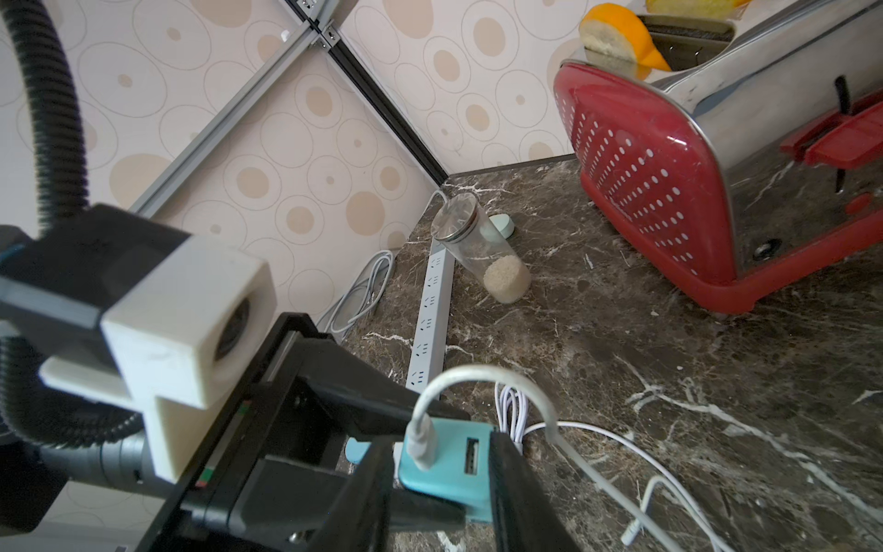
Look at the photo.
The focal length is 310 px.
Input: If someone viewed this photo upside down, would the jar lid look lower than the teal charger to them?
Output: yes
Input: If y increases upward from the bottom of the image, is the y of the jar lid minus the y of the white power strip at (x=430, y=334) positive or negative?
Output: positive
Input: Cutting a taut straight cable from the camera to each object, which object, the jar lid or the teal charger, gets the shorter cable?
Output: the teal charger
